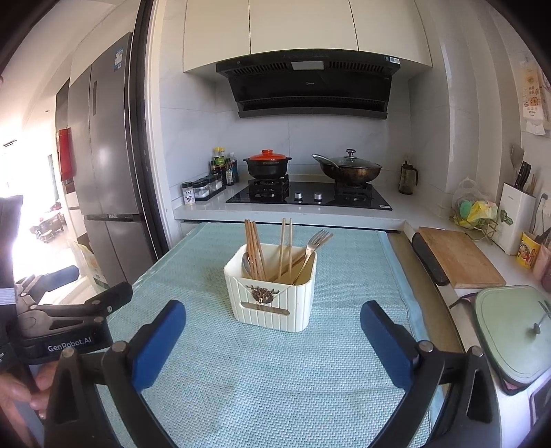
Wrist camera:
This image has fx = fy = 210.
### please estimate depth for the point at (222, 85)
1.112 metres.

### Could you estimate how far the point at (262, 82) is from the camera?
0.910 metres.

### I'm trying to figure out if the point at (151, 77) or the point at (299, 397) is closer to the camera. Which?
The point at (299, 397).

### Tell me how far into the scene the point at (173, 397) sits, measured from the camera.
0.253 metres.

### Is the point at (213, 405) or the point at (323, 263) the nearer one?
The point at (213, 405).

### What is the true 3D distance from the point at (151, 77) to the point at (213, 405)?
1.096 metres.

